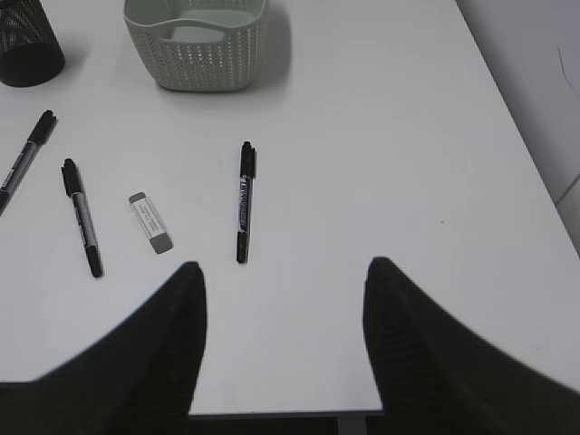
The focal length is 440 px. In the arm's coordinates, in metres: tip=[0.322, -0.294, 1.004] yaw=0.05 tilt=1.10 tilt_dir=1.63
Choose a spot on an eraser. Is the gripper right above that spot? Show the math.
Eraser: pixel (149, 222)
Spot straight below the gripper: below the image
Gap right in the image: about -0.117 m
Gap up in the image: about 0.174 m
Image right, in the arm's axes = (cos(yaw), sin(yaw)) = (cos(0.05), sin(0.05)) = (0.999, 0.050)
Image up, in the arm's axes = (-sin(yaw), cos(yaw)) = (-0.050, 0.999)
Move = gap right * image right + gap up * image up = -0.117 * (0.999, 0.050) + 0.174 * (-0.050, 0.999) = (-0.126, 0.168) m
Target = tip + move = (0.322, -0.294) + (-0.126, 0.168) = (0.196, -0.126) m
Distance to move = sqrt((-0.126)^2 + 0.168^2) = 0.210 m
Lined up (within 0.02 m)? 0.210 >= 0.02, so no
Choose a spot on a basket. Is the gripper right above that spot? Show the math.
Basket: pixel (199, 44)
Spot straight below the gripper: below the image
Gap right in the image: about -0.084 m
Gap up in the image: about 0.349 m
Image right, in the arm's axes = (cos(yaw), sin(yaw)) = (cos(0.05), sin(0.05)) = (0.999, 0.050)
Image up, in the arm's axes = (-sin(yaw), cos(yaw)) = (-0.050, 0.999)
Move = gap right * image right + gap up * image up = -0.084 * (0.999, 0.050) + 0.349 * (-0.050, 0.999) = (-0.101, 0.344) m
Target = tip + move = (0.322, -0.294) + (-0.101, 0.344) = (0.221, 0.050) m
Distance to move = sqrt((-0.101)^2 + 0.344^2) = 0.359 m
Lined up (within 0.02 m)? 0.359 >= 0.02, so no
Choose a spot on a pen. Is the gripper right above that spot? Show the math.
Pen: pixel (244, 201)
Spot straight below the gripper: below the image
Gap right in the image: about -0.037 m
Gap up in the image: about 0.198 m
Image right, in the arm's axes = (cos(yaw), sin(yaw)) = (cos(0.05), sin(0.05)) = (0.999, 0.050)
Image up, in the arm's axes = (-sin(yaw), cos(yaw)) = (-0.050, 0.999)
Move = gap right * image right + gap up * image up = -0.037 * (0.999, 0.050) + 0.198 * (-0.050, 0.999) = (-0.047, 0.196) m
Target = tip + move = (0.322, -0.294) + (-0.047, 0.196) = (0.275, -0.098) m
Distance to move = sqrt((-0.047)^2 + 0.196^2) = 0.202 m
Lined up (within 0.02 m)? 0.202 >= 0.02, so no
